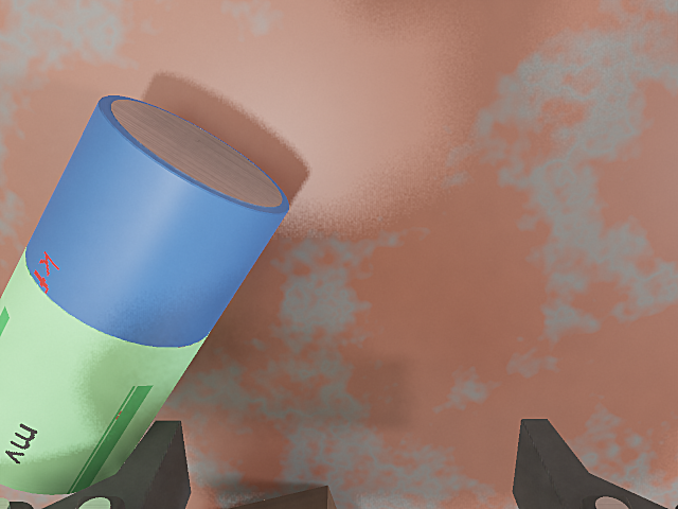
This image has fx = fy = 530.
The battery @ column 121, row 290 sits 0.076 m from the camera.
The z-distance from the camera to the surface at column 606, row 246 is 0.108 m.
Seen from the camera, the surface at column 645, row 84 lies at a depth of 0.098 m.
From where the picture was taken, the surface at column 57, row 15 is about 0.095 m away.
The surface at column 311, row 36 lies at roughly 0.096 m from the camera.
